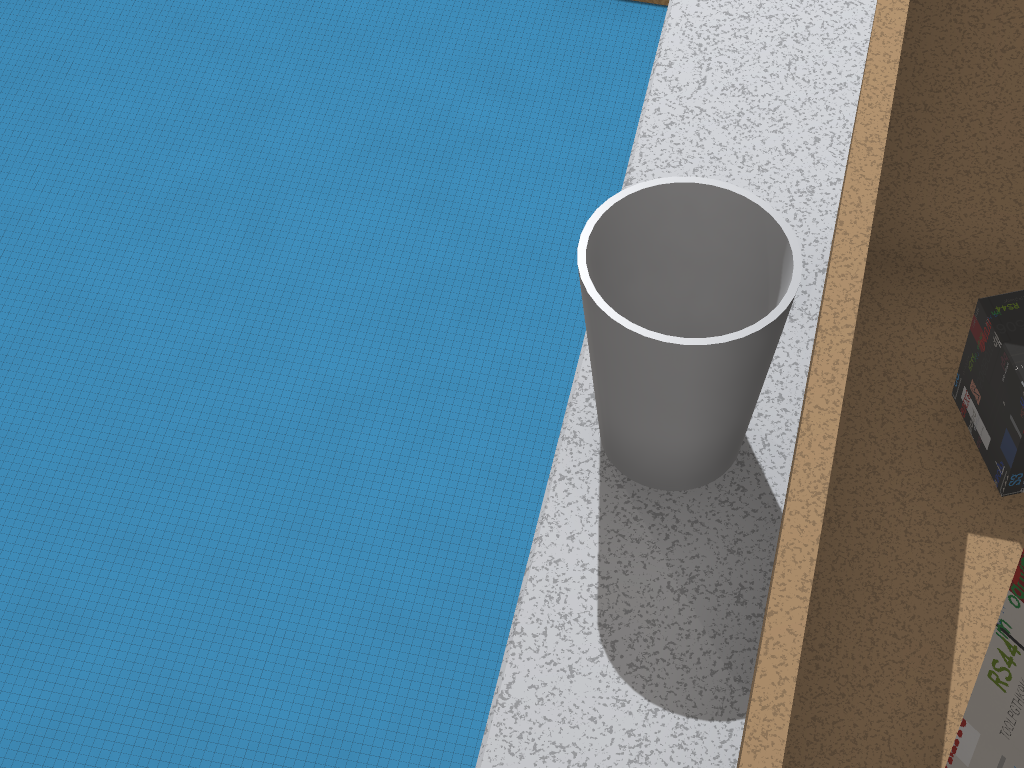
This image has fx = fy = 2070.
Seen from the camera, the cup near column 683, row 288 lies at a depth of 30.4 inches.
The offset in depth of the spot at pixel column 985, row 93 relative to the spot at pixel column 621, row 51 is -59.0 inches.
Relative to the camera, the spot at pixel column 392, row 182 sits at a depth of 84.1 inches.
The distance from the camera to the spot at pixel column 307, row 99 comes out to 87.0 inches.
